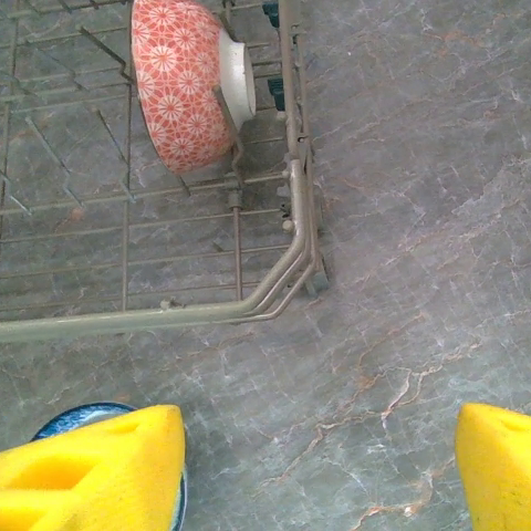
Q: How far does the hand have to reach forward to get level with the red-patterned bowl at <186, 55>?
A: 7.9 in along the approach axis.
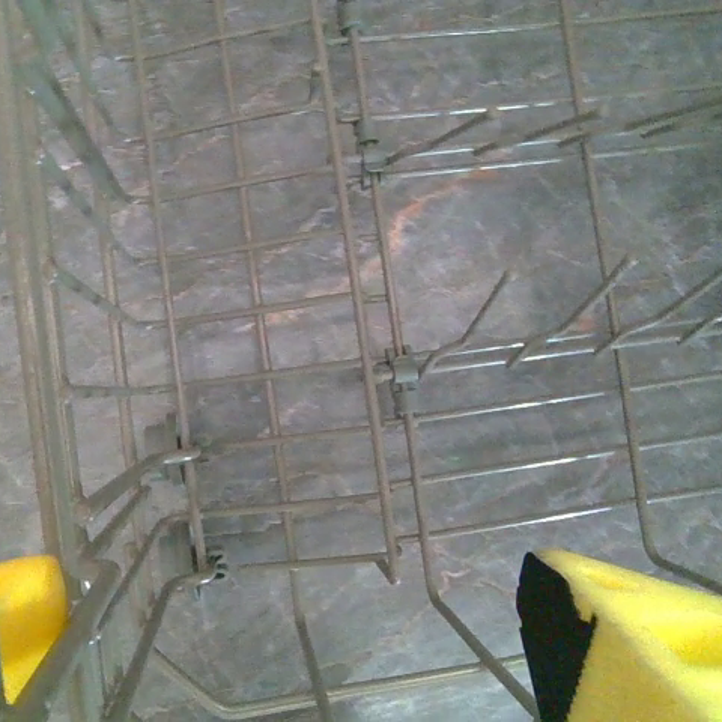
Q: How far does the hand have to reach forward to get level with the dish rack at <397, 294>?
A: 9.0 in along the approach axis.
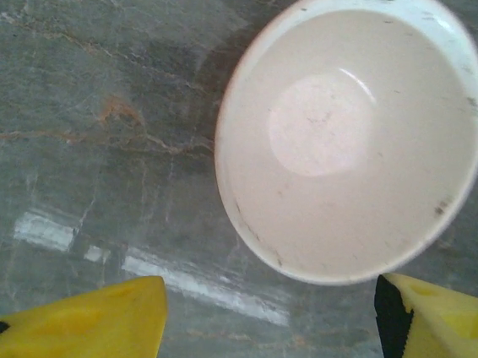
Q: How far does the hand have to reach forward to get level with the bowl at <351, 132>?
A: 3.6 in along the approach axis.
